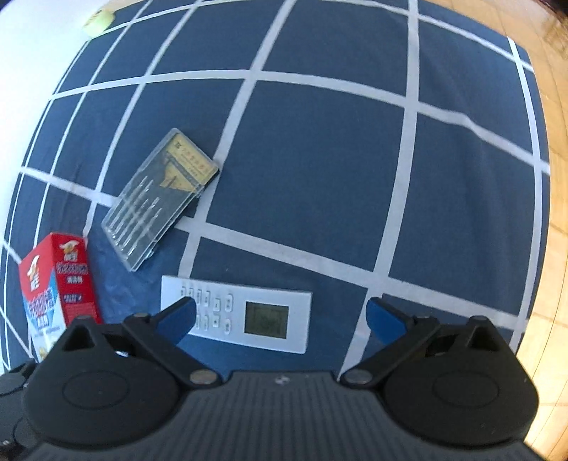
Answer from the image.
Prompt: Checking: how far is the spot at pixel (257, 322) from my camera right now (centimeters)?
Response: 17.8

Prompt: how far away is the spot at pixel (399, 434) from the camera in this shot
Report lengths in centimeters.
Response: 3.6

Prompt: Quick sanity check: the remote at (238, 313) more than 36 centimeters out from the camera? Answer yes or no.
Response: no

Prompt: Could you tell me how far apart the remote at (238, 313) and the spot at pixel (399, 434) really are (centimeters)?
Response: 15.5

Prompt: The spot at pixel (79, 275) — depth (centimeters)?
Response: 22.2

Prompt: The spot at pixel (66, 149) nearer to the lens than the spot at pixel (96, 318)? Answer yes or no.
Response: no

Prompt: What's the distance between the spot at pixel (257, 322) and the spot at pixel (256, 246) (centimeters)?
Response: 5.9

